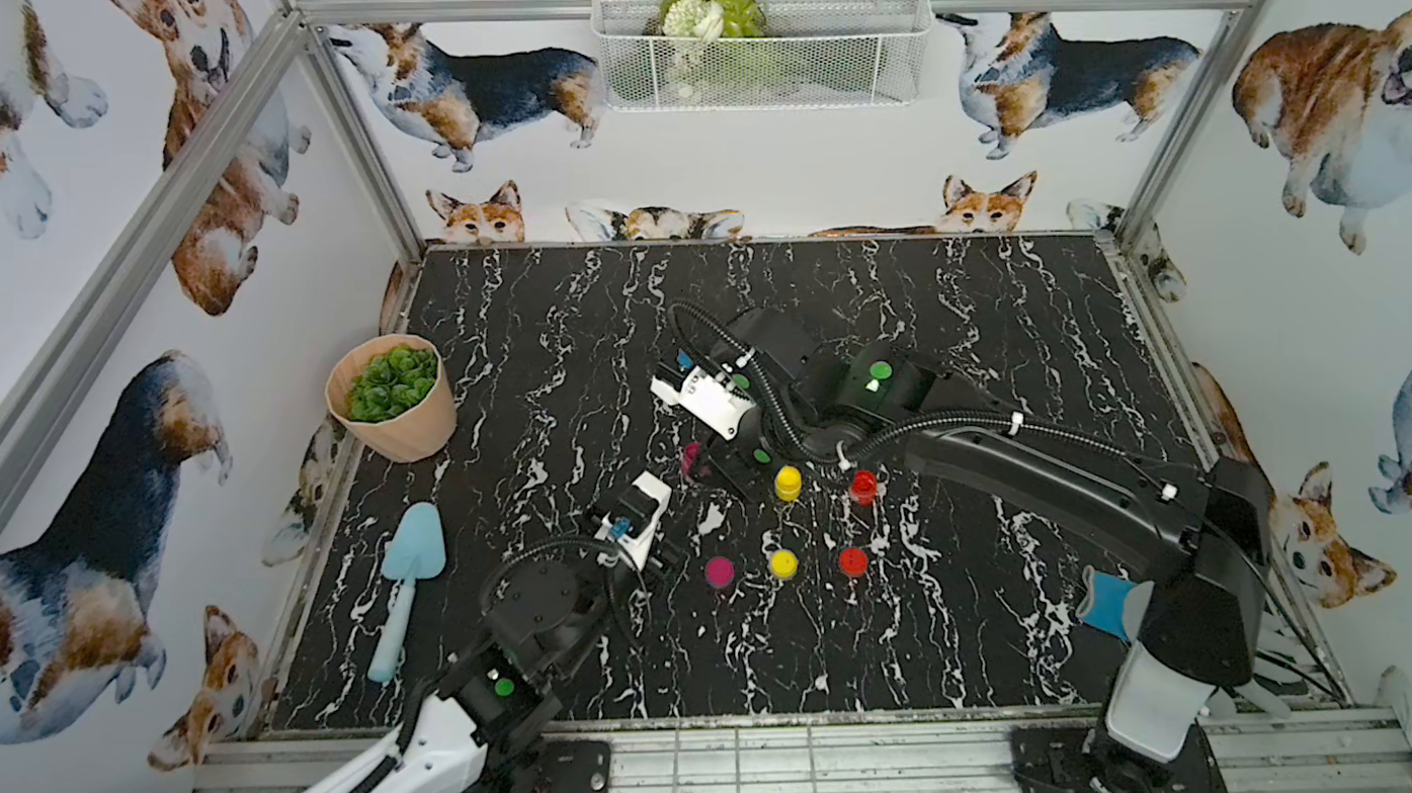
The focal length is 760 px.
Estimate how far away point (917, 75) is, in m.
0.97
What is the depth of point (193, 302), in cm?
76.0
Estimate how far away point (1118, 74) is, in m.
1.07
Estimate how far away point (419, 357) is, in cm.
95.4
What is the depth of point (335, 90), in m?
1.01
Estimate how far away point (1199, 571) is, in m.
0.43
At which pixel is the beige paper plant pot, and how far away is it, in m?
(407, 435), 0.905 m
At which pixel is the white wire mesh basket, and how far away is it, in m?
(862, 39), 0.863 m
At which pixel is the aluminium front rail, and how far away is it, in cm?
(960, 785), 75.6 cm
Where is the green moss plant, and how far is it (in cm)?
(396, 378), 92.7 cm
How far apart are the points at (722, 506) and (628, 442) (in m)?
0.16
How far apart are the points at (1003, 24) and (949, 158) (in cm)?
22.5
